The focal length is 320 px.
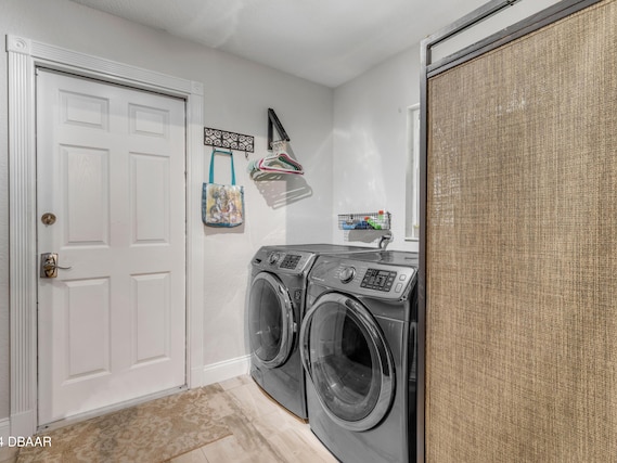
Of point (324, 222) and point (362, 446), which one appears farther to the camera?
point (324, 222)

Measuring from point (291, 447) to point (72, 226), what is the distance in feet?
5.73

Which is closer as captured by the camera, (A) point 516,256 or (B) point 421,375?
(A) point 516,256

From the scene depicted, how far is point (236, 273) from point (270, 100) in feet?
4.59

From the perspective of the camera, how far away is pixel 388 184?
2411 millimetres

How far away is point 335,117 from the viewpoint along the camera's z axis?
292 centimetres

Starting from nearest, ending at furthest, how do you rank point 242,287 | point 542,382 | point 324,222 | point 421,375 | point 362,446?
1. point 542,382
2. point 421,375
3. point 362,446
4. point 242,287
5. point 324,222

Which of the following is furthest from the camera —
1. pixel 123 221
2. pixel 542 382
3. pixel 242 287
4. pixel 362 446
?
pixel 242 287

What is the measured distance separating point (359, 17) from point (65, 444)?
2885 millimetres

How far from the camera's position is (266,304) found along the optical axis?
2.22 metres

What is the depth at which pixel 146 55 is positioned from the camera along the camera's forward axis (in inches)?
81.4

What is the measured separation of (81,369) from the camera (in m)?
1.93

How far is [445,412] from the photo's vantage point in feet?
3.59

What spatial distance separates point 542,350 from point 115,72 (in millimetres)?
2461

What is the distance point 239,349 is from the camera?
2.46 meters

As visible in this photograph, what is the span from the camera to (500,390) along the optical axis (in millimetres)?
935

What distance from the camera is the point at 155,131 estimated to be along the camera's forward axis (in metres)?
2.15

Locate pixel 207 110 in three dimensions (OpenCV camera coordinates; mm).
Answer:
(-713, -860, 2283)

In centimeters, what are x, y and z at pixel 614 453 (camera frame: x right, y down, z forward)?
(70, 51, 73)

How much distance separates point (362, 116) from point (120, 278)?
6.98ft

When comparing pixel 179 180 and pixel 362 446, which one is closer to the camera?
pixel 362 446

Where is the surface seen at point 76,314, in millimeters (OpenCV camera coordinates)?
(-1365, 491, 1906)

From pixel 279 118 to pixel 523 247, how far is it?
2.15 m
